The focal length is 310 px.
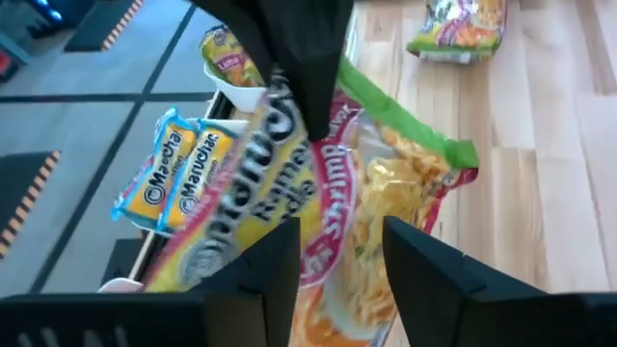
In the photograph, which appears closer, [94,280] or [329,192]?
[329,192]

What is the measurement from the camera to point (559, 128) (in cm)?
34.6

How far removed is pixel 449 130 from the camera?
38.1 centimetres

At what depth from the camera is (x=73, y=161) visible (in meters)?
1.797

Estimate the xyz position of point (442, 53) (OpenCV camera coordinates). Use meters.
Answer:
(0.172, -0.161, 0.408)

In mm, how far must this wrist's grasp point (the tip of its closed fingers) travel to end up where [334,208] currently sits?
19

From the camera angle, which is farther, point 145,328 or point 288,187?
point 288,187

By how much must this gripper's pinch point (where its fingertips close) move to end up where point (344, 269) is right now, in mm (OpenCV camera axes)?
(3, 19, 17)

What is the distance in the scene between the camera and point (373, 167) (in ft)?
0.454

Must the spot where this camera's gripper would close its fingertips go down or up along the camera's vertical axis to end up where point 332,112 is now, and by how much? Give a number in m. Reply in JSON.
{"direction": "up", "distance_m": 0.047}

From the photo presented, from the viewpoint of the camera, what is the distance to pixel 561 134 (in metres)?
0.343

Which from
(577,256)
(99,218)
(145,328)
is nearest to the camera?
(145,328)

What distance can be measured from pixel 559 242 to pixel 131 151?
187.7 cm

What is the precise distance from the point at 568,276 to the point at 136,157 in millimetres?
1834

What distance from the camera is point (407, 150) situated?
0.477 ft

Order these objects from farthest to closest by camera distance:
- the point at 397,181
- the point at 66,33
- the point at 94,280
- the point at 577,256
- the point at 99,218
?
the point at 66,33 → the point at 99,218 → the point at 94,280 → the point at 577,256 → the point at 397,181

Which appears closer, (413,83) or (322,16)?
(322,16)

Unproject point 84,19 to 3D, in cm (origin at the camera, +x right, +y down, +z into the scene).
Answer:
(-185.3, -127.7, 252.0)

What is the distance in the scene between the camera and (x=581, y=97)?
1.173ft

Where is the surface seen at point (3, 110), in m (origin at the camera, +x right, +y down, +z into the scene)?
(-2.250, -0.481, 2.261)

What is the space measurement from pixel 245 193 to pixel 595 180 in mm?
366

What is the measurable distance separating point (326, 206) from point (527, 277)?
0.856ft

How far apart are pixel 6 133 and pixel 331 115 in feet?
9.455

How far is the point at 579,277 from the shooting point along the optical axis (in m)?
0.274

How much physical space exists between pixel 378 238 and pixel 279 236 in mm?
59

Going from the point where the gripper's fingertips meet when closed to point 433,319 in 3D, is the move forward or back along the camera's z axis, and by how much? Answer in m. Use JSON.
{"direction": "back", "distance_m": 0.039}

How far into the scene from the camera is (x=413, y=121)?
151 mm
